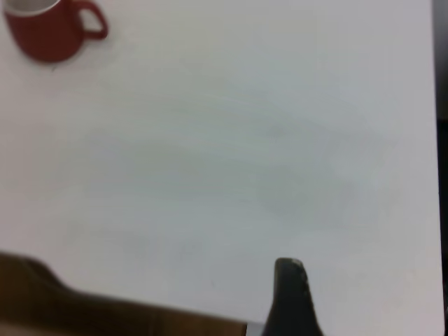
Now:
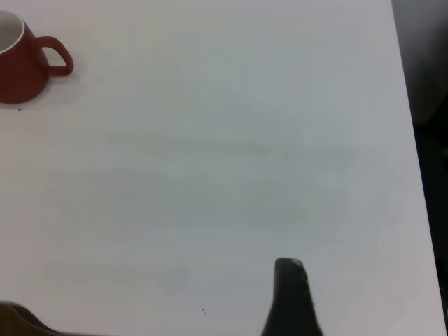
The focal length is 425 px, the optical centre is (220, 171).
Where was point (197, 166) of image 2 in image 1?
[219, 141]
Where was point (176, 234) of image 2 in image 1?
[193, 204]
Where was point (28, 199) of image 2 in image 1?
[56, 157]
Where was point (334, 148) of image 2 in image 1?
[355, 137]
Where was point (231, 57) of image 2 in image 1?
[263, 36]
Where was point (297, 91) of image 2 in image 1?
[325, 77]
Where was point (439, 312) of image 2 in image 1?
[438, 306]
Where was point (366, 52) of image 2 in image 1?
[399, 44]
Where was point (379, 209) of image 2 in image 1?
[392, 201]
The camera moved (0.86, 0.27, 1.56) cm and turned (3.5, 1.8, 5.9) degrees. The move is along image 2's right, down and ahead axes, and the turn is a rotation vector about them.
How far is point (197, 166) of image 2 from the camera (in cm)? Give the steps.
Same point in image 1: (219, 141)
Lens distortion: small
With the camera's turn undone = (219, 141) rotated by (-3.5, -1.8, -5.9) degrees = (204, 168)
Shift in x = 204 − 197 = 7 px, too small to triangulate
Depth ≈ 53.0 cm
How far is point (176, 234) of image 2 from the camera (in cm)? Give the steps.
Same point in image 1: (193, 204)
Lens distortion: small
With the camera's turn undone = (193, 204) rotated by (-3.5, -1.8, -5.9) degrees = (184, 234)
Shift in x = 184 − 176 = 8 px, too small to triangulate
Depth ≈ 48.9 cm
